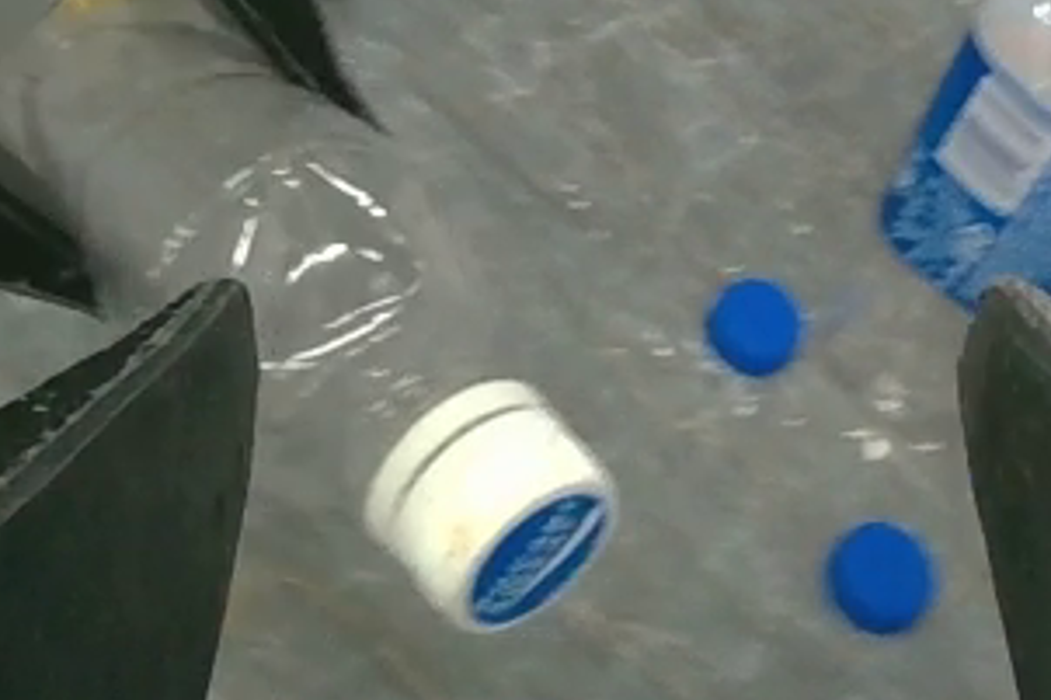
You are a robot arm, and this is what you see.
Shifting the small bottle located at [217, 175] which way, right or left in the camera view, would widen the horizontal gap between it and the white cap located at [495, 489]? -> left
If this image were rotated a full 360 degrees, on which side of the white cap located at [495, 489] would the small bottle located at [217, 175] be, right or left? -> left
